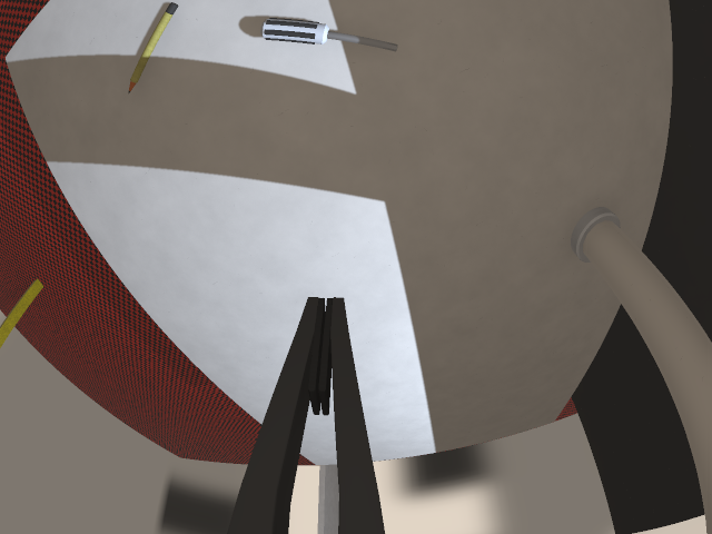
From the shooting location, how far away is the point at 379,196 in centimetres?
34.9

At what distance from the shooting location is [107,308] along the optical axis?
1815 mm

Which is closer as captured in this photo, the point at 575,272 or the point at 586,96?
the point at 586,96

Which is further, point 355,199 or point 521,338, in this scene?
point 521,338

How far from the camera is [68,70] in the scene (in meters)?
0.211

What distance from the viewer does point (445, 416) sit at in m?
0.733

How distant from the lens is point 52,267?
1558 millimetres

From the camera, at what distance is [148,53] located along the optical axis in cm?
22.1

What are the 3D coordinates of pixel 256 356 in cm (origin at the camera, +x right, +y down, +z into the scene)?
(-18.4, 16.5, 54.2)

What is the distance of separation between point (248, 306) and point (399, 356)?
0.278 metres

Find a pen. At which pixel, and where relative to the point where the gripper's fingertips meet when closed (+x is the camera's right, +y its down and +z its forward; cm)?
(151, 43), offset (-19.8, -24.6, 9.4)

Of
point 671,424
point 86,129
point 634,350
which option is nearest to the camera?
point 86,129

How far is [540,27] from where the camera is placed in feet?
0.712

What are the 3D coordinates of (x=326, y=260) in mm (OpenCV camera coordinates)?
(-38, -8, 406)

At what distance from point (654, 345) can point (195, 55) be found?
0.565 m

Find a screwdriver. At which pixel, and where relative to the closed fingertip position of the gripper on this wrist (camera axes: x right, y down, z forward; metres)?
(313, 33), offset (-0.026, -0.223, 0.101)

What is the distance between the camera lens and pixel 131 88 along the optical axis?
24.2cm

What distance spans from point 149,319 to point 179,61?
85.18 inches

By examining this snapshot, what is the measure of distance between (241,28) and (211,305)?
1.279ft
